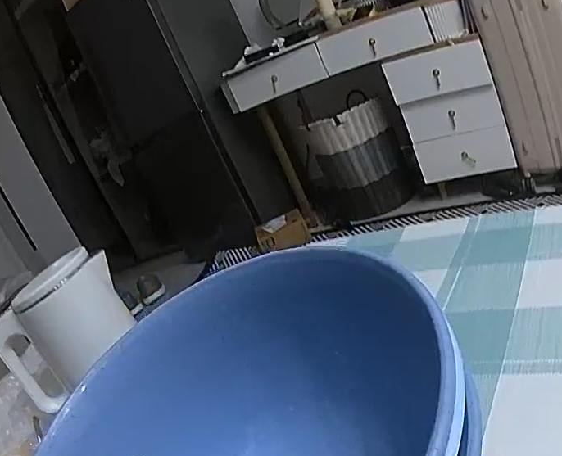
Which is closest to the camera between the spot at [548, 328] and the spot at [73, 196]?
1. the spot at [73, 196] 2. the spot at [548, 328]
2
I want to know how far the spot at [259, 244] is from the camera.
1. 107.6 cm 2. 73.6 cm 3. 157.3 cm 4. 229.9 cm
4
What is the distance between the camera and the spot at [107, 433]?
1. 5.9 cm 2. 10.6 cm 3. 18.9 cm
3
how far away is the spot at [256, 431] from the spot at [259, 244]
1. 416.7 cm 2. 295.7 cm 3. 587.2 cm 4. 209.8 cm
4
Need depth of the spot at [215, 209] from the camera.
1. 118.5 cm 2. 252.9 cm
2
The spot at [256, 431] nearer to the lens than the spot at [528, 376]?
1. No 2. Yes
2
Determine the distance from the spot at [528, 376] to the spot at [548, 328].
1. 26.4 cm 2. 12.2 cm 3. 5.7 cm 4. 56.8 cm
3
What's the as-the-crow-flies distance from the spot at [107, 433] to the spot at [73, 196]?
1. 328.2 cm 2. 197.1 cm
1
